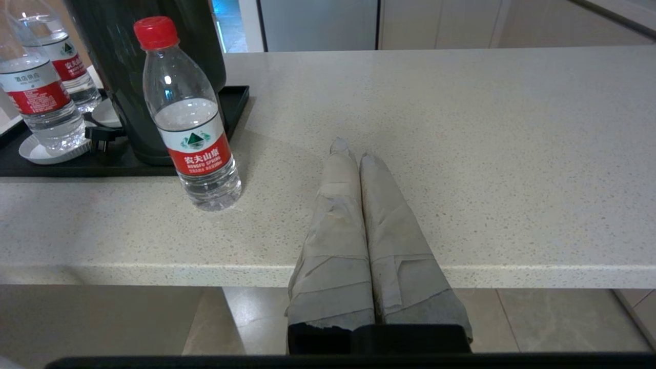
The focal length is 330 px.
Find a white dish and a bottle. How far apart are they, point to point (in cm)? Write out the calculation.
White dish: pixel (44, 157), depth ≈ 46.0 cm
Bottle: pixel (178, 93), depth ≈ 29.2 cm
Gap in the image plane ≈ 27.1 cm
Depth gap = 46.0 - 29.2 = 16.8 cm
Distance = √(gap in the image plane² + depth gap²) = √(27.1² + 16.8²) = 31.9 cm
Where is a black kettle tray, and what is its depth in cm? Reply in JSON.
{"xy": [115, 163], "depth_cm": 46.3}
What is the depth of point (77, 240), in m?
0.365
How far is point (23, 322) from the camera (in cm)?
54.5
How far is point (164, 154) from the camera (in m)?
0.441
